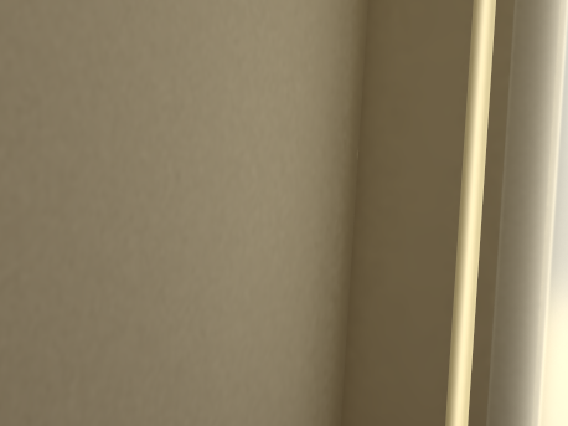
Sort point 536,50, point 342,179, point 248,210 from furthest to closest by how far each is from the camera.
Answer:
point 342,179
point 536,50
point 248,210

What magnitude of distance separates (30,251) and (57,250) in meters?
0.08

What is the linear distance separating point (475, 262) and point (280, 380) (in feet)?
2.47

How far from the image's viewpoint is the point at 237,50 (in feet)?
9.37

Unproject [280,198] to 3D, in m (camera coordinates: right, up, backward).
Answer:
(-0.01, 0.04, -3.13)

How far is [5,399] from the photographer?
7.36 ft

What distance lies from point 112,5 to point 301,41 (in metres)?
0.86

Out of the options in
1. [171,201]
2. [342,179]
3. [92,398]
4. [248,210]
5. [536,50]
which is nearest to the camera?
[92,398]

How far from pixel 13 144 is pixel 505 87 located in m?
1.64

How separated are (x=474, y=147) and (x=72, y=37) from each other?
154 cm

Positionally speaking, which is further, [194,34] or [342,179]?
[342,179]

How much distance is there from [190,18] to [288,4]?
1.57 feet

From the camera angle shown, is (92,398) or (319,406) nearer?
(92,398)

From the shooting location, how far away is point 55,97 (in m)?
2.27

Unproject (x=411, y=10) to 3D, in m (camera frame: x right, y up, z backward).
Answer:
(0.39, 0.63, -3.41)

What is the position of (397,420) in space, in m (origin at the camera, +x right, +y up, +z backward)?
(0.35, -0.64, -3.50)

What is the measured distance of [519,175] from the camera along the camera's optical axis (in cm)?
325

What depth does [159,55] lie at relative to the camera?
2566 mm

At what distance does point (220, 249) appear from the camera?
2.88 m

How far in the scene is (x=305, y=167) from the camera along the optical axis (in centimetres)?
323

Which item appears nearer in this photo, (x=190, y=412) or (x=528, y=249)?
(x=190, y=412)

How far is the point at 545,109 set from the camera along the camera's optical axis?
320 cm

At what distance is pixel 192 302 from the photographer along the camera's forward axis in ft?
9.17
